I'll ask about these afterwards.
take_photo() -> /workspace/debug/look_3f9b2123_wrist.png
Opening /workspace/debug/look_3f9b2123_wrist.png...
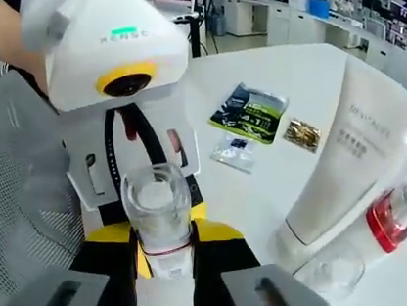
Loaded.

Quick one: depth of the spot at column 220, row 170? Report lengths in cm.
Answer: 27.4
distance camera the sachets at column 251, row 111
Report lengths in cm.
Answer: 36.4
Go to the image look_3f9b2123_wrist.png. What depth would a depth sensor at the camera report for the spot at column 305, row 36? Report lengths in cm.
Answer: 203.2
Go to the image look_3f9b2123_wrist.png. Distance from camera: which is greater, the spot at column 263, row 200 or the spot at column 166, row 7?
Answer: spot at column 166, row 7
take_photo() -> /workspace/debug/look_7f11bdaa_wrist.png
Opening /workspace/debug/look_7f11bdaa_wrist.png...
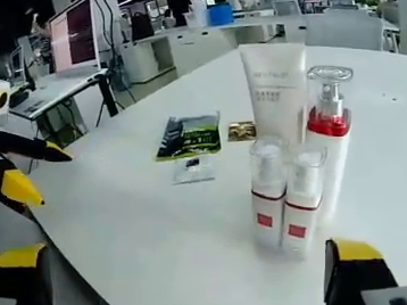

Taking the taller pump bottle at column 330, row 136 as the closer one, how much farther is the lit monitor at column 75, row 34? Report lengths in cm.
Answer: 42.3
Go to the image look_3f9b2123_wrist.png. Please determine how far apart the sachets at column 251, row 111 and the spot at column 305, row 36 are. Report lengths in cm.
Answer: 244.8
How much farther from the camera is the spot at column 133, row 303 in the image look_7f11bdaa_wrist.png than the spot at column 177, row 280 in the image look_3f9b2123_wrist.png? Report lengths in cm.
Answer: 2.7
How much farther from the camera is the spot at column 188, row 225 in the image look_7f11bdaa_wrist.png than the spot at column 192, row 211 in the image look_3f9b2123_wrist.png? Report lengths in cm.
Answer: 14.3
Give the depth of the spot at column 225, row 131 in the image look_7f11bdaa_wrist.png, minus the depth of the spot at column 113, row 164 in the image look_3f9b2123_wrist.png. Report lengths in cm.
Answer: 33.5
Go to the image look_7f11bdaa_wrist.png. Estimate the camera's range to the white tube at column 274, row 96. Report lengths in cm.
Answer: 20.2
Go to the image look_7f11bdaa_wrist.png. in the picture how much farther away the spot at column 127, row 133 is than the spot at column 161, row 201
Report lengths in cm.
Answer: 21.0
